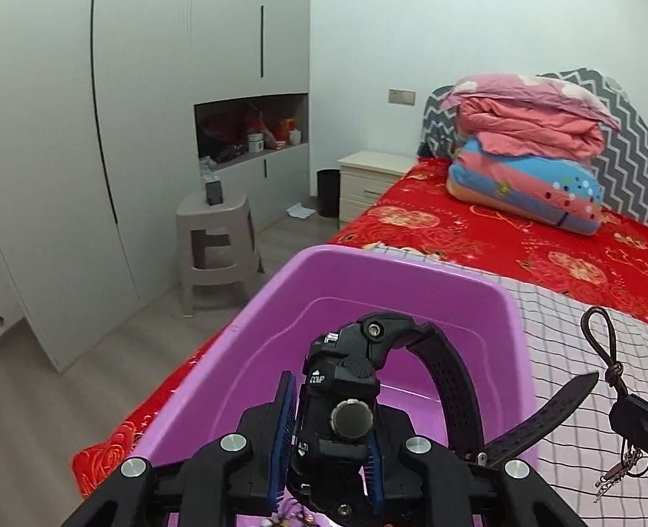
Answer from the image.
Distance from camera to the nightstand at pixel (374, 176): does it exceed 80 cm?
Yep.
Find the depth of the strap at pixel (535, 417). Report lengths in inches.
Around 3.9 in.
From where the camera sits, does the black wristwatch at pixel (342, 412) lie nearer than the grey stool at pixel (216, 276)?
Yep.
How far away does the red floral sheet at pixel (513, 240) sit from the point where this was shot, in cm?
Around 90.0 cm.
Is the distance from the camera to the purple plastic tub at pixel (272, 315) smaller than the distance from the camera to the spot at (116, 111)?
Yep.
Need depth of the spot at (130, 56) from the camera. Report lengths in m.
Around 0.957 m.
